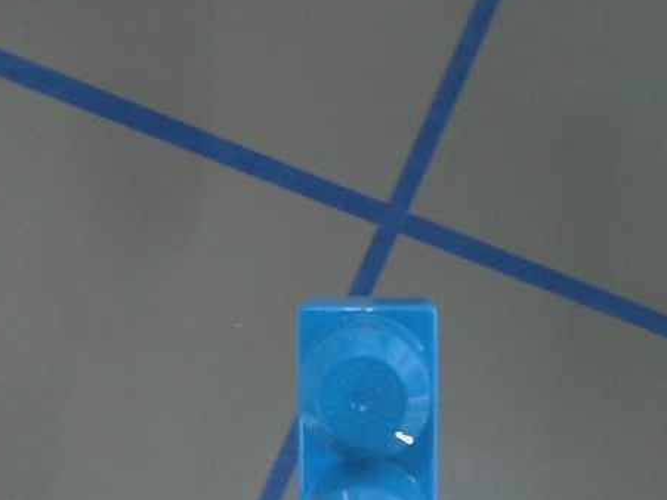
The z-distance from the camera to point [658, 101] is 31.6 cm.
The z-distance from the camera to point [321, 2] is 27.9 cm.
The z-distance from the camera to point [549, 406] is 33.7 cm.
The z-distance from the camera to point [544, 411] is 33.7 cm.
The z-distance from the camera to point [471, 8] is 29.1 cm.
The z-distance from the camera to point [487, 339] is 32.3 cm.
